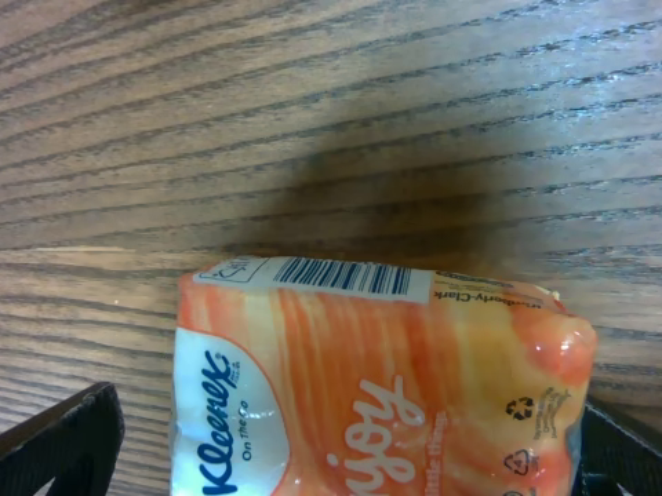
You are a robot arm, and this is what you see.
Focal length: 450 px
The Kleenex pack at x=378, y=372 has a depth from the camera of 7.3 centimetres.
When the surface at x=425, y=389 and the surface at x=88, y=174 are compared by camera distance, the farther is the surface at x=88, y=174.
Relative to the camera, the surface at x=552, y=310 sits at a depth of 7.4 centimetres.
By my estimate, the surface at x=71, y=150 is 12.0 centimetres from the camera.
